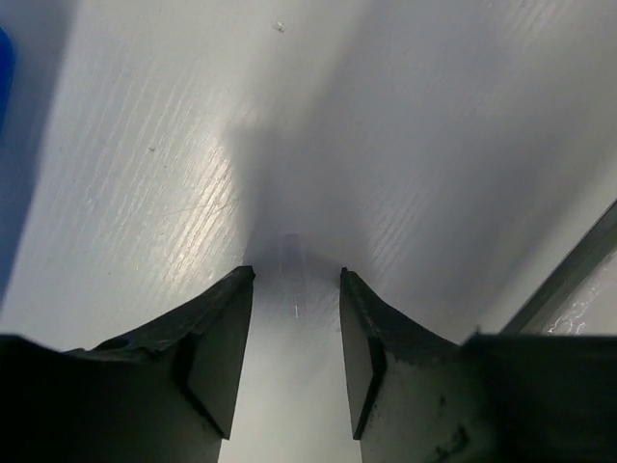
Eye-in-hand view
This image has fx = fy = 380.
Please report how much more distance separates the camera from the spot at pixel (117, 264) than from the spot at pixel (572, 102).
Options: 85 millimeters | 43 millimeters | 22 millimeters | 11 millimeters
22 millimeters
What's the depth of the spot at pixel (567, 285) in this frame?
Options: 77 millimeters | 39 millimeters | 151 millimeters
151 millimeters
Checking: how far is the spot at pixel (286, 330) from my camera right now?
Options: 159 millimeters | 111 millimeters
159 millimeters
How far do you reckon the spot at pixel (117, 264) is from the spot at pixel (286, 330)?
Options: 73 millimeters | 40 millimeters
73 millimeters
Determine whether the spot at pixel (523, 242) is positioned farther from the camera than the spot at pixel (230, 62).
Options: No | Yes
Yes
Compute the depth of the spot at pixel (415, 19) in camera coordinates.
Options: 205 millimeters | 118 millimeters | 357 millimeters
118 millimeters
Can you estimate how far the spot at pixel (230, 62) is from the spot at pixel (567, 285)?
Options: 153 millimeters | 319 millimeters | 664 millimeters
153 millimeters
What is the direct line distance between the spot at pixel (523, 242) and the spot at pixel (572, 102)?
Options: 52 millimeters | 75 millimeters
52 millimeters
